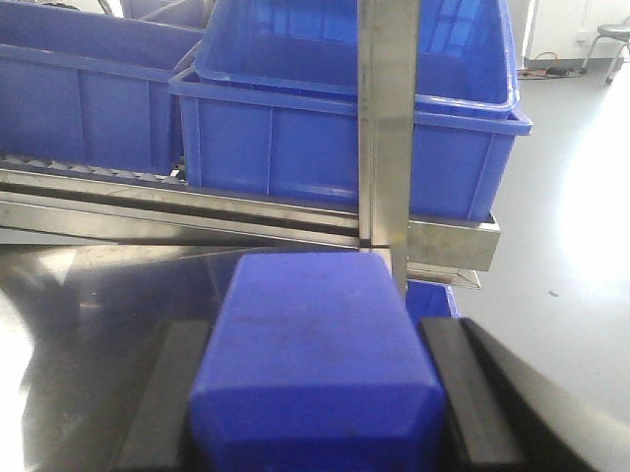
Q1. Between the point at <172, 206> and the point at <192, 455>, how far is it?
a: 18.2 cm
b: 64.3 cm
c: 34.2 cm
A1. b

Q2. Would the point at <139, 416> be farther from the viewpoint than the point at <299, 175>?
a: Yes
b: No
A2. b

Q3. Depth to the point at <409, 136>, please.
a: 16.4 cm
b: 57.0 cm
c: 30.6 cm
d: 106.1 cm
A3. b

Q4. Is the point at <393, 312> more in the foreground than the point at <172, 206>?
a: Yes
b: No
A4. a

